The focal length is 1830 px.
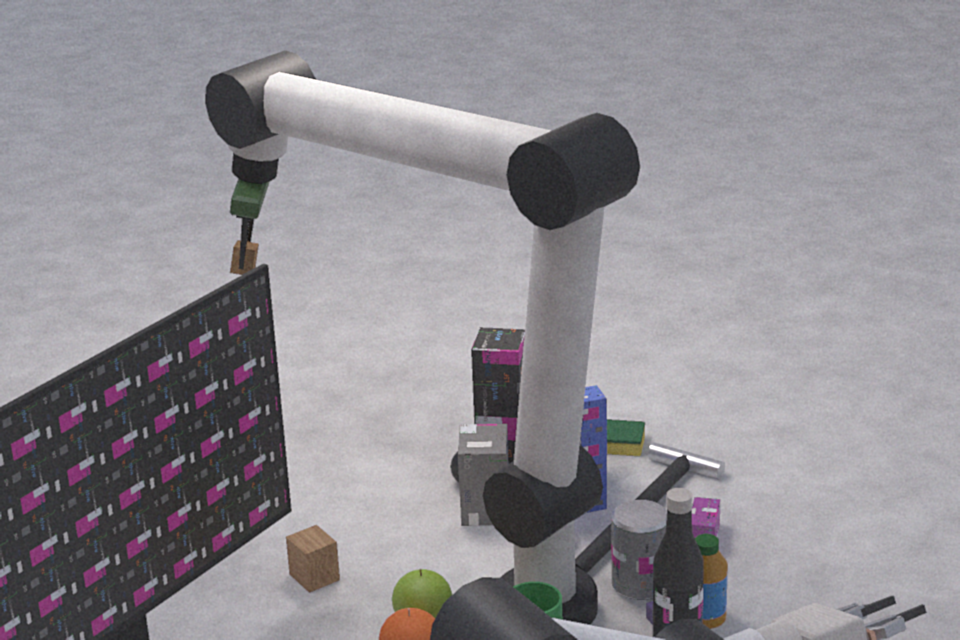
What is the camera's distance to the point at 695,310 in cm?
308.3

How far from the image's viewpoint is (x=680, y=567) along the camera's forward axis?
2154 mm

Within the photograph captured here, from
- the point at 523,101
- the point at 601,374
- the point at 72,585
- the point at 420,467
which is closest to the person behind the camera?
the point at 72,585

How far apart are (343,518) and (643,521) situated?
1.512 feet

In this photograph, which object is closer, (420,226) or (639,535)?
(639,535)

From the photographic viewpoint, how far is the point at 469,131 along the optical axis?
6.832ft

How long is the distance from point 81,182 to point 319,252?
0.637 m

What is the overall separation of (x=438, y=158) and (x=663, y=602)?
0.592 m

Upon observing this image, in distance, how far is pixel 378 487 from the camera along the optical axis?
261.4 centimetres

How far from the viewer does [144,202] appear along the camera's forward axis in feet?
11.772

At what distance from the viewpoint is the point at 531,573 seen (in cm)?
226.5

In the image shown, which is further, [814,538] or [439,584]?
[814,538]

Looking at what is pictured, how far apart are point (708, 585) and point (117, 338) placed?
1.238m

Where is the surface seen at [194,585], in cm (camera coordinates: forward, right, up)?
(241.1, -37.7, -35.1)

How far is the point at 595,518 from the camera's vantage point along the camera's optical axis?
8.274 feet

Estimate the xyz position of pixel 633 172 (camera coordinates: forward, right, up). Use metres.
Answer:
(2.019, 0.170, 0.163)

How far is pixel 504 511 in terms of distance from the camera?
7.313 ft
